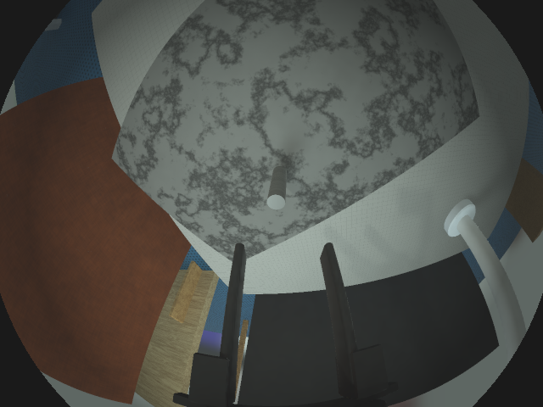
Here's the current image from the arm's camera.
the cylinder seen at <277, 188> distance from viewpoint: 7.0 inches
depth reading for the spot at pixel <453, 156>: 6.6 inches
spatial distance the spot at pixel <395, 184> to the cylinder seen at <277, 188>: 7.1 inches
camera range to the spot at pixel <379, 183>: 8.6 inches
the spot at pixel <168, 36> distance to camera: 4.7 inches
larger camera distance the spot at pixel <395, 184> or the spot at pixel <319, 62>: The spot at pixel <395, 184>
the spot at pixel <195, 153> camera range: 8.6 inches
